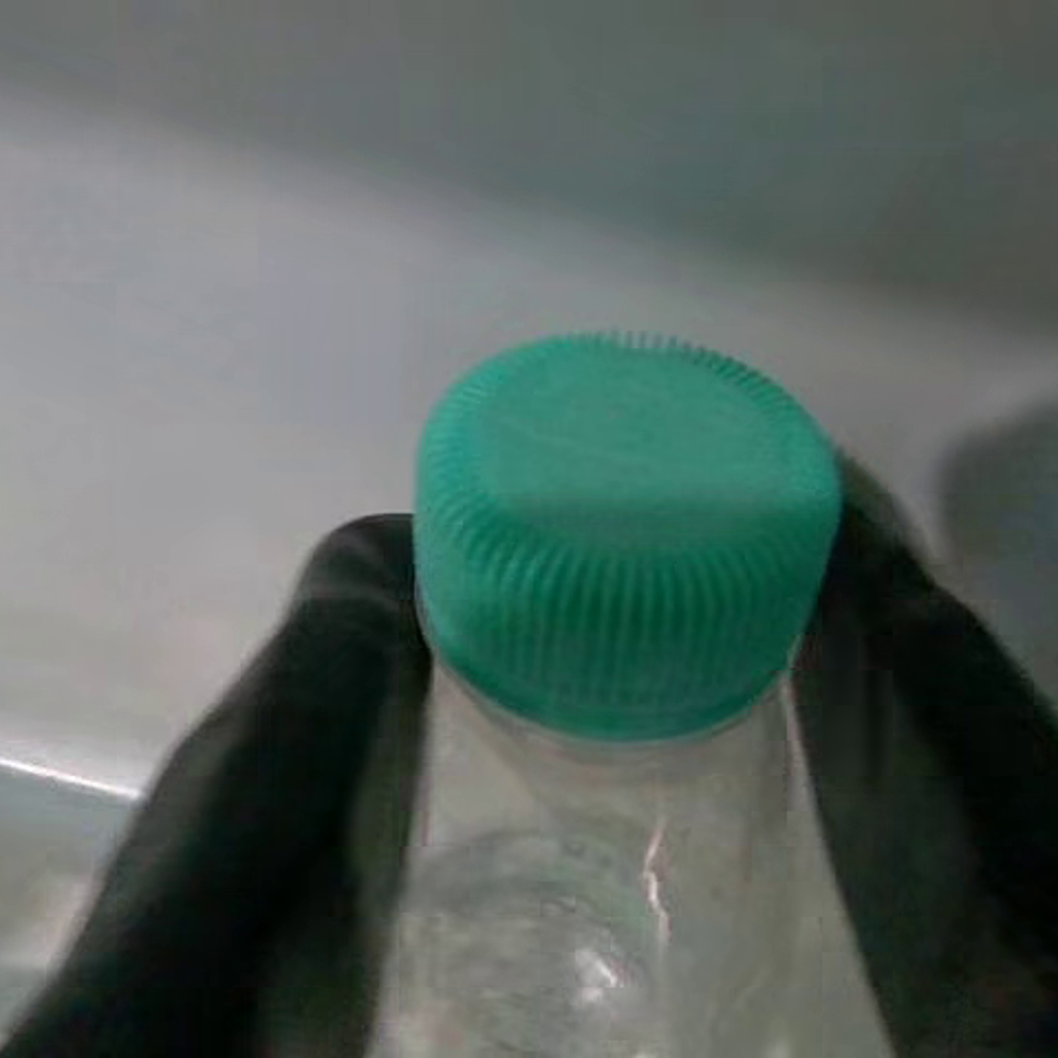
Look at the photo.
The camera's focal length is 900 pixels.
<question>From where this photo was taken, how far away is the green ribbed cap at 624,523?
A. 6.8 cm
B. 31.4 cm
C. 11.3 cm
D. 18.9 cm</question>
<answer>A. 6.8 cm</answer>
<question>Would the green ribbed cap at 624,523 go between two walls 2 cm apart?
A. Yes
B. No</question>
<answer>B. No</answer>
